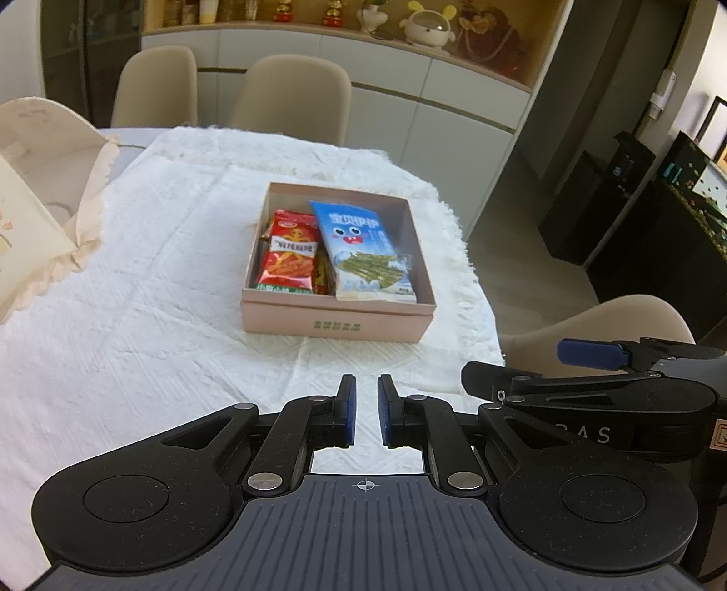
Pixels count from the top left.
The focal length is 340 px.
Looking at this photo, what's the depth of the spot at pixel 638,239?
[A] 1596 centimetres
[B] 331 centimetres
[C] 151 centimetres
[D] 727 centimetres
[C]

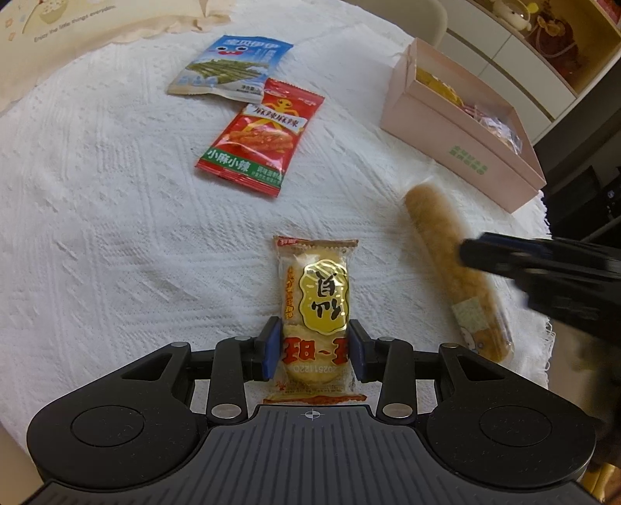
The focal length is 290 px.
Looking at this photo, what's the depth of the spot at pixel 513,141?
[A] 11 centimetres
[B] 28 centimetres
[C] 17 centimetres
[B]

